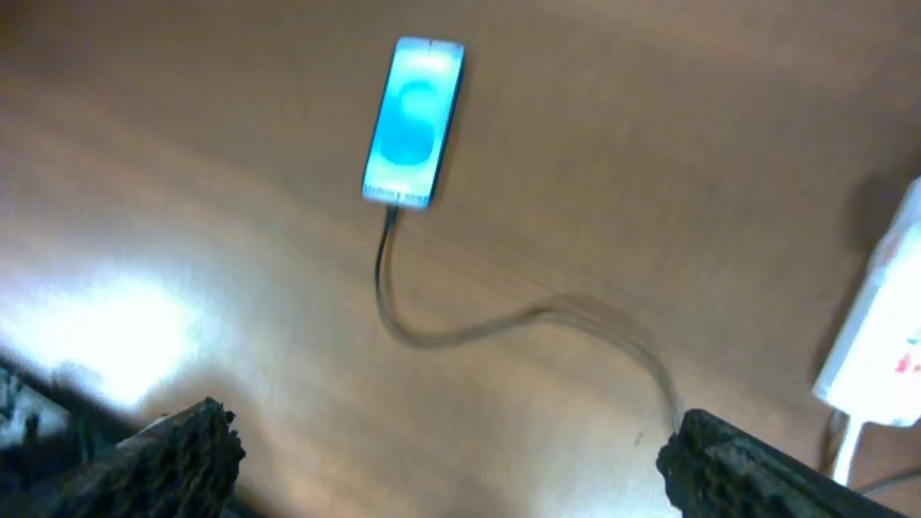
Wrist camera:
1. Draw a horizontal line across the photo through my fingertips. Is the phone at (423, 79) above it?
yes
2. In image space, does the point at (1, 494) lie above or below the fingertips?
below
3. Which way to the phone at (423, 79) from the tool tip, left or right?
left
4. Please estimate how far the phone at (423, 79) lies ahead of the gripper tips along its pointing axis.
44.2 centimeters
